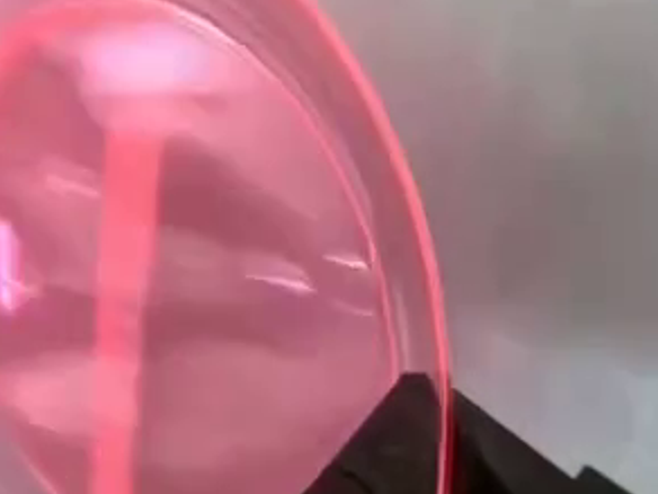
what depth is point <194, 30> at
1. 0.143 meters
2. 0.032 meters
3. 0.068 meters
1. 0.143 meters
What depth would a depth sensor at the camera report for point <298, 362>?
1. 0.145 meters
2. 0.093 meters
1. 0.145 meters
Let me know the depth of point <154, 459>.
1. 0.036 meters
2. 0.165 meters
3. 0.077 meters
2. 0.165 meters
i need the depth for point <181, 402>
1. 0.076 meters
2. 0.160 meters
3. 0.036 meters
2. 0.160 meters
